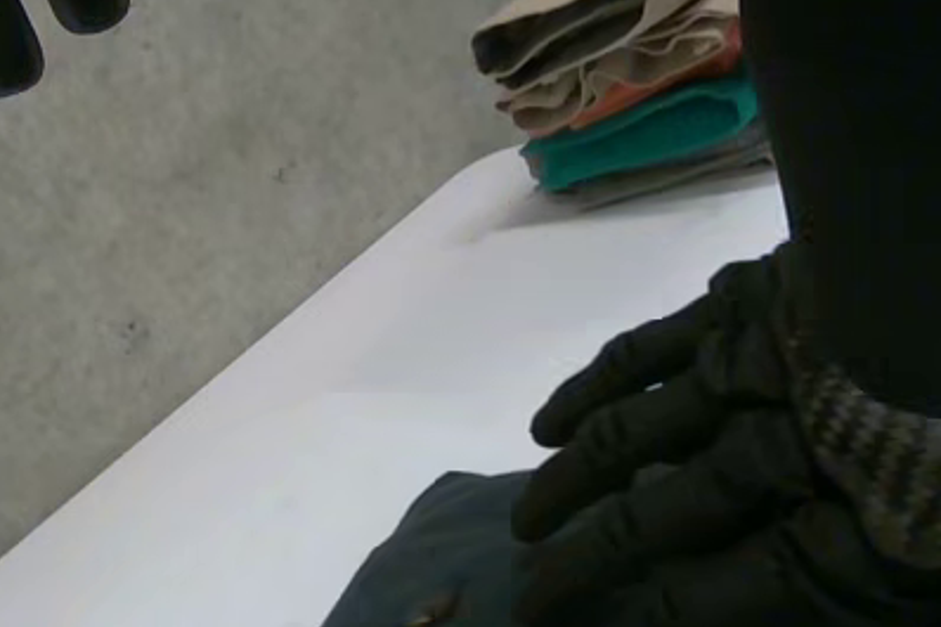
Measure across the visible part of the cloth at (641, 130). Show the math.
Physical size ~ 4.0 cm
Endpoints: (633, 107), (653, 163)
Size in pixels = sqrt((653 - 633)**2 + (163 - 107)**2) = 59 px
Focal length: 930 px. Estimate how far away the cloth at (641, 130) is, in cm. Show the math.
Distance = focal length * physical size / size in pixels = 930 * 4.0 / 59 = 63.1 cm
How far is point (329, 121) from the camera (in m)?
0.894
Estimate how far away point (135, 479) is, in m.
0.666
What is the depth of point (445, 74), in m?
0.998
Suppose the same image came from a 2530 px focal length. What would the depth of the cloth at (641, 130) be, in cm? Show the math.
Distance = focal length * physical size / size in pixels = 2530 * 4.0 / 59 = 171.5 cm
